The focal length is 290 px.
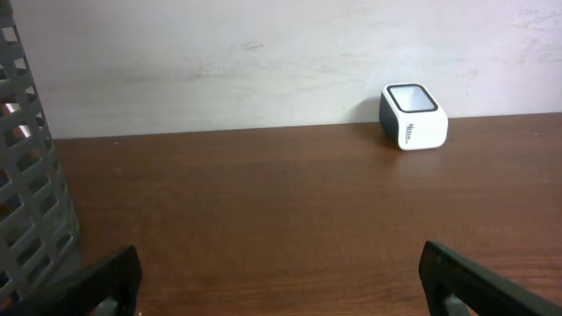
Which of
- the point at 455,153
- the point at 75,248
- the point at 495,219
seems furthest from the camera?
the point at 455,153

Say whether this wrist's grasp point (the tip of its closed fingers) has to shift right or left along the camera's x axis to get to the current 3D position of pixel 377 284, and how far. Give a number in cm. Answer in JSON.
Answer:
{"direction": "right", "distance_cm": 9.5}

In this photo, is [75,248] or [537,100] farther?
[537,100]

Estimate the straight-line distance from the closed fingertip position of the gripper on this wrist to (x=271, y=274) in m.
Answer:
0.219

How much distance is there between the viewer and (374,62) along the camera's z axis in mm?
578

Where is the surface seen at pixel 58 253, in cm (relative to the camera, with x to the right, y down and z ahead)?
(-20.6, 8.7, 25.9)

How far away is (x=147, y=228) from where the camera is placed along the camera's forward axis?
1.201 feet

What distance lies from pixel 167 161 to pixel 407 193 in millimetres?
407

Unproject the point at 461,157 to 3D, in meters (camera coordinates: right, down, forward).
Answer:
(0.306, -0.002, 0.483)

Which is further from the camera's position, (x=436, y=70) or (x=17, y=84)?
(x=436, y=70)

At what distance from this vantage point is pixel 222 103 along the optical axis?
2.007ft

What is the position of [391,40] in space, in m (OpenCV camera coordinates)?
(0.215, -0.232, 0.558)

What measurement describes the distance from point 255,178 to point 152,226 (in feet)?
0.537

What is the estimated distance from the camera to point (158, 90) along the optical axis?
597 mm

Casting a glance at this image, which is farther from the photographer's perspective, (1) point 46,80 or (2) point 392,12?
(1) point 46,80

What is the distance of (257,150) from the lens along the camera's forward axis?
0.541 m

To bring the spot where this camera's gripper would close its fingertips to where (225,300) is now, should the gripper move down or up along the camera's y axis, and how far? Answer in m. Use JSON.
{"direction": "down", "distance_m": 0.103}

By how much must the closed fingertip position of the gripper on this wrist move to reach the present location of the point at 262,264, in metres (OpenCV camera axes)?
(-0.020, 0.081, 0.213)

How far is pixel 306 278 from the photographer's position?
29.0 centimetres

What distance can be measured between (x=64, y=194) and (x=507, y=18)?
76.6 cm

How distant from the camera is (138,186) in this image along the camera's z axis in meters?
0.454

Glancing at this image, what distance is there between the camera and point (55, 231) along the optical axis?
0.257 metres

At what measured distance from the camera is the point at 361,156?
0.502 metres

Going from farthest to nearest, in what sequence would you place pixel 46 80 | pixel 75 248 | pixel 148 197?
pixel 46 80 → pixel 148 197 → pixel 75 248

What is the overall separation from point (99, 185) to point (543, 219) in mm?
630

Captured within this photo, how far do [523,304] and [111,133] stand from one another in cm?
73.1

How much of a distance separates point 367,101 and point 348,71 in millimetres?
80
